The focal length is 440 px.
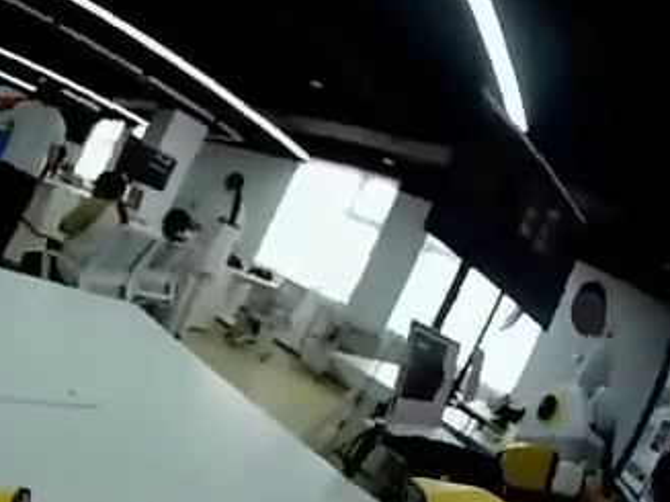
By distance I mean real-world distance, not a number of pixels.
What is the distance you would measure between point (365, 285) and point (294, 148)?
87.01 inches

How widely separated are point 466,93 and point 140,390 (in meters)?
3.430

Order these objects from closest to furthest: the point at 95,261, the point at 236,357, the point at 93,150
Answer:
1. the point at 95,261
2. the point at 236,357
3. the point at 93,150

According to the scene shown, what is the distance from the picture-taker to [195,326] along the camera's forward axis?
4.462 meters

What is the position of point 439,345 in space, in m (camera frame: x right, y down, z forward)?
(0.279, 0.234, 1.093)

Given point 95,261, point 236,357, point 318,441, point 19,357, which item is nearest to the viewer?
point 19,357

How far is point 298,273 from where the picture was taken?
5.861 meters

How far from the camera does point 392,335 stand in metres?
5.004

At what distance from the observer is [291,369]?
4.894m

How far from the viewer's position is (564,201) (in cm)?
109.6

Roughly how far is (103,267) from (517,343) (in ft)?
13.603

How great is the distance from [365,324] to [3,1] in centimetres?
611.7

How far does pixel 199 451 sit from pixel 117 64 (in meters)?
6.108

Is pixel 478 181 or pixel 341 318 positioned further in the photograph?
pixel 341 318

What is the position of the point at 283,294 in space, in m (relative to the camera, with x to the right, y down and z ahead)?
(-0.611, 0.513, 5.156)

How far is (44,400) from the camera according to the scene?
0.487 m

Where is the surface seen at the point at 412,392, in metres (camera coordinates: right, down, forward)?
(0.199, 0.329, 0.998)

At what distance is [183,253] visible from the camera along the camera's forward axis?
10.553ft

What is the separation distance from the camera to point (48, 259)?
7.032ft

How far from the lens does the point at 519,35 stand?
7.381 ft

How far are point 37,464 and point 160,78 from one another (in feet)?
20.313

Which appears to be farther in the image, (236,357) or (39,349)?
(236,357)

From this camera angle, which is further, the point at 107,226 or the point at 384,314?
the point at 384,314
